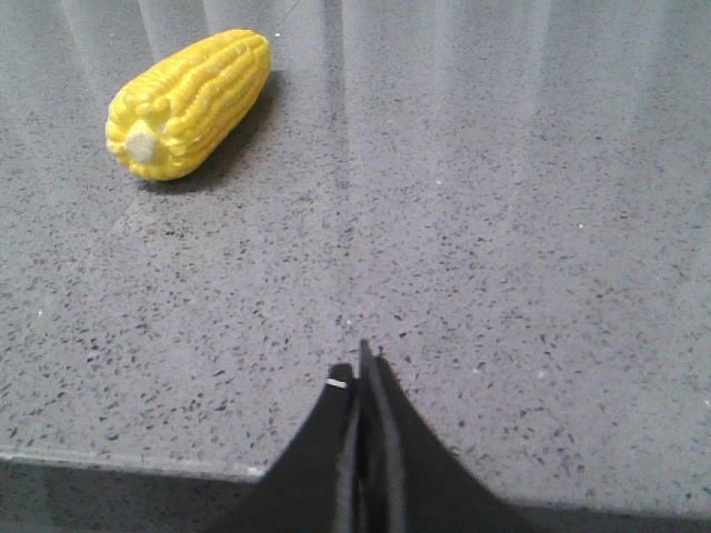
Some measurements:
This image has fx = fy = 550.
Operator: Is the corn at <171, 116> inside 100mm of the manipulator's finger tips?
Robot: no
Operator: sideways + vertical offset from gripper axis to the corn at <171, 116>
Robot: left by 87mm, up by 41mm
